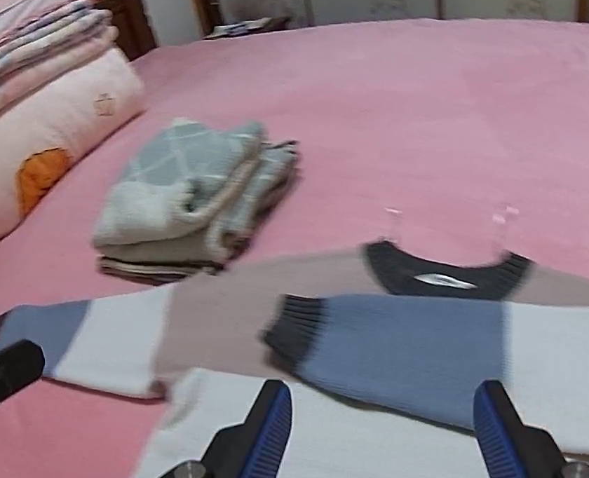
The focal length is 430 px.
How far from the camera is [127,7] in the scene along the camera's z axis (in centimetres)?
168.0

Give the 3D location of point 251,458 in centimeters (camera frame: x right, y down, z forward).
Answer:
(-1.1, 4.6, 8.2)

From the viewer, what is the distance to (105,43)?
3.283 ft

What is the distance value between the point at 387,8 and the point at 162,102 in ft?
4.523

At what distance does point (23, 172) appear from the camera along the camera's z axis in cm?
81.7

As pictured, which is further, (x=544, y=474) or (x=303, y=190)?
(x=303, y=190)

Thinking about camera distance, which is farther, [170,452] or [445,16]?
[445,16]

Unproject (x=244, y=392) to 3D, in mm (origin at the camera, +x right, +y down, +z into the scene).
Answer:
(-47, 132, 357)

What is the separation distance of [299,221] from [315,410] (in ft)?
0.910

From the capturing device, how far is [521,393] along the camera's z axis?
28.2cm

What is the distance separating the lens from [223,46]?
162.3 centimetres

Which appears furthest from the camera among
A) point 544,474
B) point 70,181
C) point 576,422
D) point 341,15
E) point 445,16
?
point 341,15

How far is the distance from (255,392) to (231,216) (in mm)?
230

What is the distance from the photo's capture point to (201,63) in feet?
4.901

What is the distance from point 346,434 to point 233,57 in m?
1.415

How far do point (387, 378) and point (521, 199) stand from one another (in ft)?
0.979

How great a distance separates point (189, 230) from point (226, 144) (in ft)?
0.423

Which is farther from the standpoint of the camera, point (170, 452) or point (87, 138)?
point (87, 138)

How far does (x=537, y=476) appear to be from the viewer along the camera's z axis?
6.3 centimetres

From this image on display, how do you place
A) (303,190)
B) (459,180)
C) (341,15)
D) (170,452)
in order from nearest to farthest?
(170,452) → (459,180) → (303,190) → (341,15)

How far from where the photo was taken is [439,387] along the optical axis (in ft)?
0.994

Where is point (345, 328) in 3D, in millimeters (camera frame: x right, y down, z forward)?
(45, 81, 382)

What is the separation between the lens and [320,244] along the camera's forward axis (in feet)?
1.662
